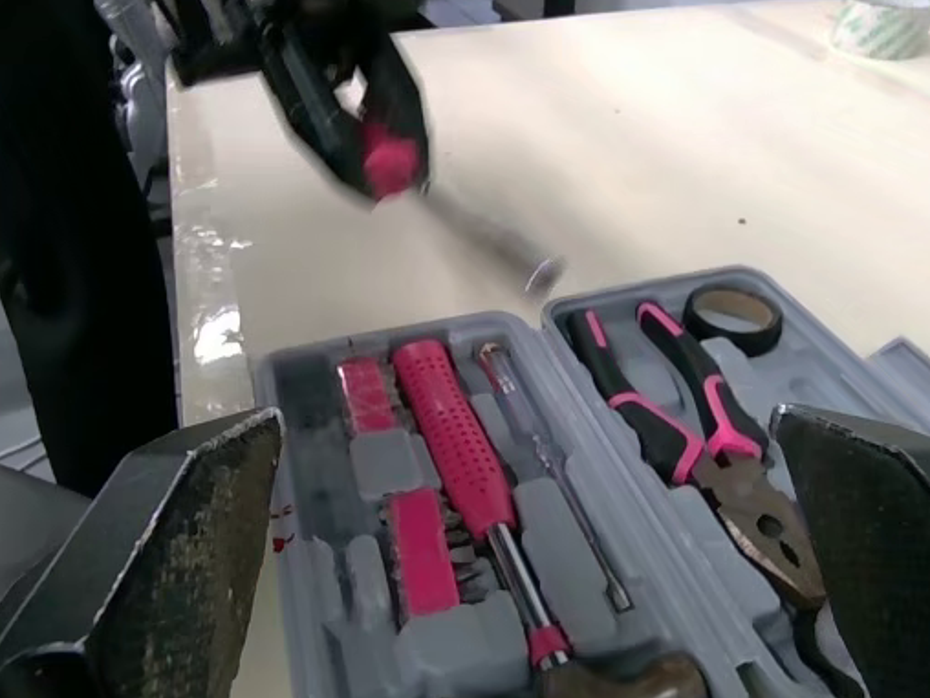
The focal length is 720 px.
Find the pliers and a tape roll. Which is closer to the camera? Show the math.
Pliers: pixel (722, 460), depth ≈ 25.9 cm
Tape roll: pixel (885, 21), depth ≈ 58.7 cm
Depths: 25.9 < 58.7
Closer to the camera: pliers
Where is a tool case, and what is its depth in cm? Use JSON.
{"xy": [372, 669], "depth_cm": 20.8}
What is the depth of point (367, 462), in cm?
25.7
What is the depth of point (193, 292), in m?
0.374
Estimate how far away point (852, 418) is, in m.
0.089
